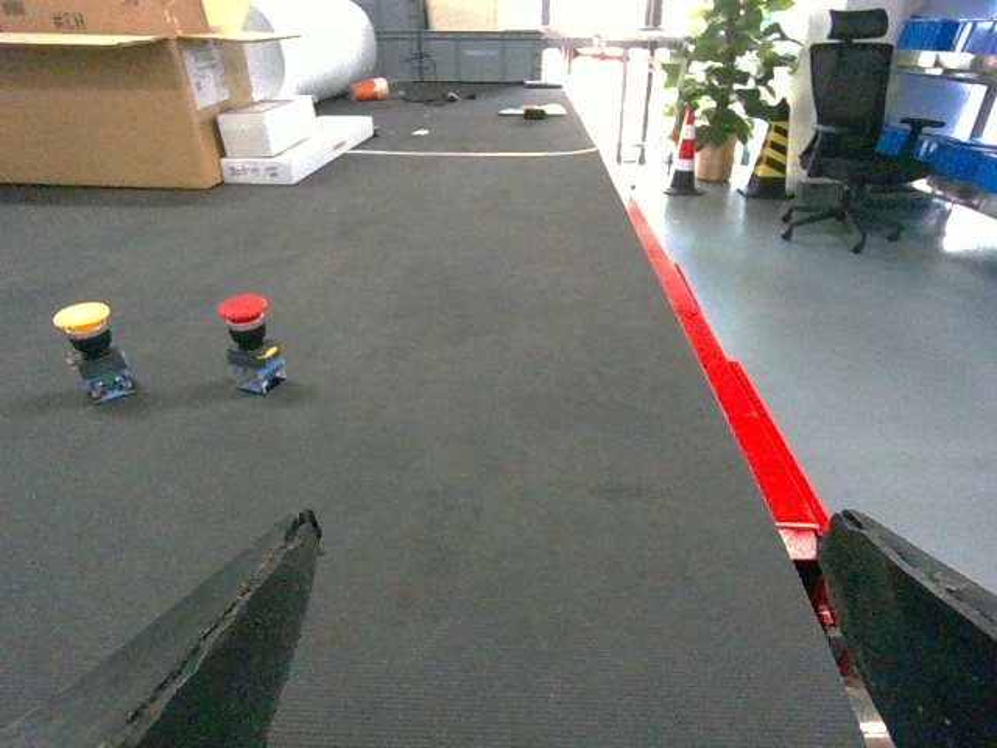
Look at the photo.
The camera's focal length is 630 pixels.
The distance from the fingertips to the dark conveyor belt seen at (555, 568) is 29.0 centimetres.
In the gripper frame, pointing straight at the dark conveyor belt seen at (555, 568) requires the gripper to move down.
